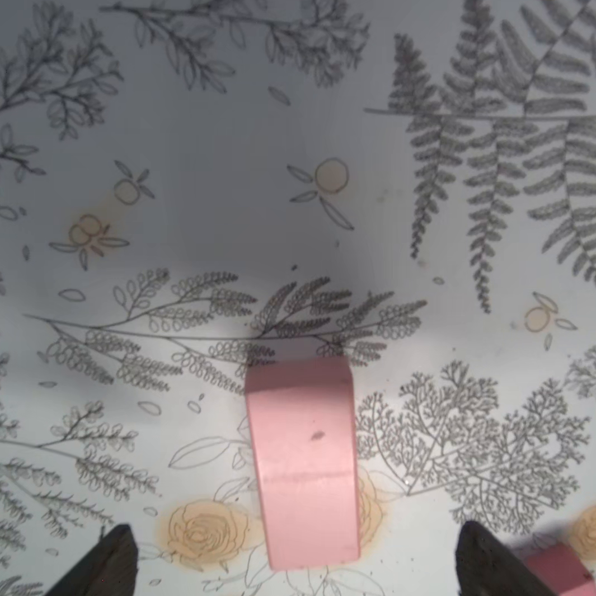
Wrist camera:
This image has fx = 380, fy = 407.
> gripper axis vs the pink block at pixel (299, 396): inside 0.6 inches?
no
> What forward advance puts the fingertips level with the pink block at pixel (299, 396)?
Around 1.8 centimetres forward.
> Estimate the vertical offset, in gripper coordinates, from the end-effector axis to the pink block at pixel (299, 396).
You'd move 2.8 centimetres up.
